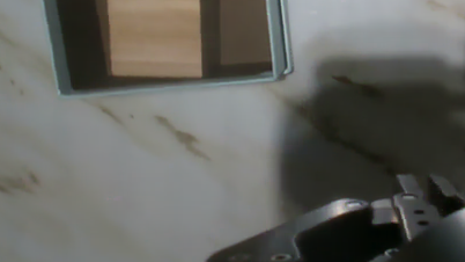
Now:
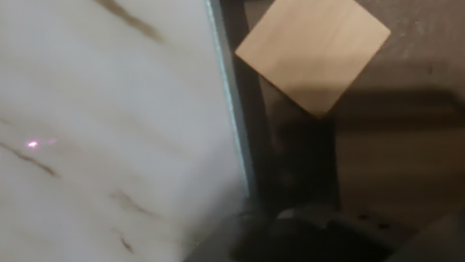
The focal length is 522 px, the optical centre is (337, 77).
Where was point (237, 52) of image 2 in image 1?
out of view
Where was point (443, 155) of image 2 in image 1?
[178, 7]
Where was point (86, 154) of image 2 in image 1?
out of view
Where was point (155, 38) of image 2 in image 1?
out of view
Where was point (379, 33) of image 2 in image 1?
out of view
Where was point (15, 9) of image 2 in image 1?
out of view
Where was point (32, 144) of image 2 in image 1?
out of view
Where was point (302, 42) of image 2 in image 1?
out of view
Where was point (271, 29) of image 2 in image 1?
out of view
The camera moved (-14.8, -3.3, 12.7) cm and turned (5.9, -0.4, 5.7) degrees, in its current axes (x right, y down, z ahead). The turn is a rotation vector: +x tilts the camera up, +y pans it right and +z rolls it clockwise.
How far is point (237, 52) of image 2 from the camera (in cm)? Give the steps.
Same point in image 1: out of view, so can't triangulate
Depth by eye ~ 22.6 cm
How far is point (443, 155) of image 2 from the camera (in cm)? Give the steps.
Same point in image 1: (178, 7)
Lens distortion: small
With the camera's turn undone = (178, 7) rotated by (-5.9, 0.4, -5.7) degrees = (180, 77)
Parallax in x = 180 - 443 = -263 px
Pixels from centre = 180 - 337 = -157 px
Depth = (focal length * move right - pixels from centre * move ahead) / parallax = (522 * (-14.8) - (-157) * 12.7) / (-263) = (-7725.6 - (-1993.9)) / (-263) = -5731.7 / (-263) = 21.8 cm
